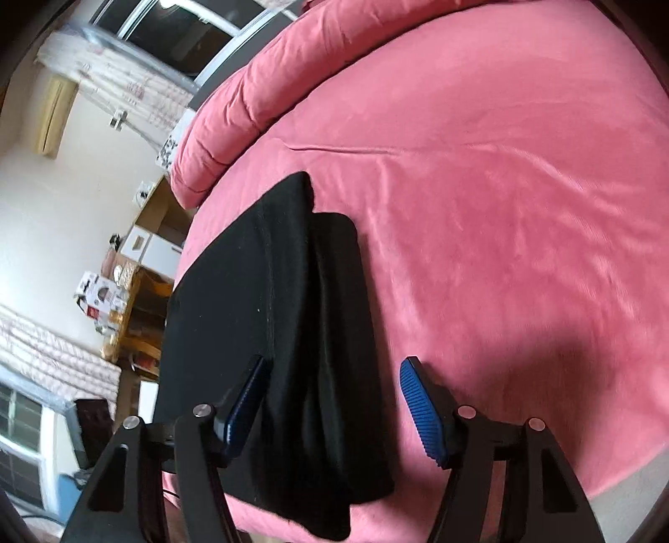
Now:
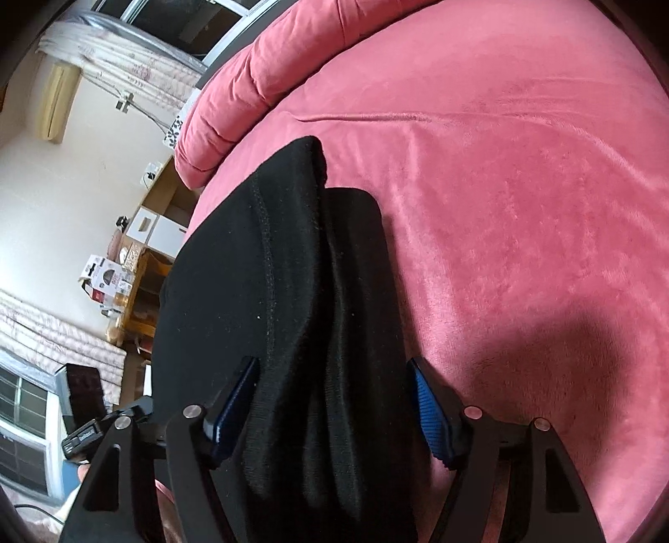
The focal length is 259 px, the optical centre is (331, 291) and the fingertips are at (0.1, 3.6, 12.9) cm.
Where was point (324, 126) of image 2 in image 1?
[312, 156]
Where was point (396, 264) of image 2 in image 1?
[370, 270]
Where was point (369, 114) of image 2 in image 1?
[349, 147]
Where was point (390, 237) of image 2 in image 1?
[365, 250]
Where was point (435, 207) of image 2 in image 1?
[400, 224]
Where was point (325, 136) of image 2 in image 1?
[313, 165]
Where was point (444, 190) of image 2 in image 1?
[407, 210]
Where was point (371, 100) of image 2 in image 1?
[352, 131]
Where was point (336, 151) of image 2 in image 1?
[322, 179]
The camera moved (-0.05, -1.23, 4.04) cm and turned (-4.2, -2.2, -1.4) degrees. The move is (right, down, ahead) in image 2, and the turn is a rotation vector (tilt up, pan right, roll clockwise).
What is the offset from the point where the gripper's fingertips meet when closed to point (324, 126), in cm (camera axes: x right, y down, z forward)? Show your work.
In image 1: (312, 156)
Lens distortion: too large to triangulate
Depth ≈ 24.2 cm
Right of the camera ≈ -0.8 cm
Down from the camera ≈ -18.2 cm
From the fingertips = (right, down, depth) − fingertips = (-0.8, -18.2, 24.2) − (0.1, 3.6, 12.9) = (-0.9, -21.8, 11.3) cm
Would closing now pinch that exact spot? no
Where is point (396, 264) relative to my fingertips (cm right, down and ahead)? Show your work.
In image 1: (370, 270)
Lens distortion: small
Corrected for the turn = (370, 270) rotated by (4.2, 2.2, 1.4) degrees = (381, 252)
Shift in x = 381 − 396 = -15 px
Pixels from centre = 381 − 331 = 50 px
Depth = (focal length × move right − pixels from centre × move ahead) ÷ shift = (259 × (-0.05) − 50 × 4.04) ÷ (-15) = (-12.95 − 202) ÷ (-15) = -214.95 ÷ (-15) = 14.3 cm
Right of the camera = (x − centre x) × depth ÷ focal length = (396 − 331) × 14.3 ÷ 259 = 3.6 cm
Down from the camera = (y − centre y) × depth ÷ focal length = (264 − 291) × 14.3 ÷ 259 = -1.5 cm
From the fingertips = (right, down, depth) − fingertips = (3.6, -1.5, 14.3) − (0.1, 3.6, 12.9) = (3.5, -5.1, 1.4) cm
Would closing now pinch that exact spot? no
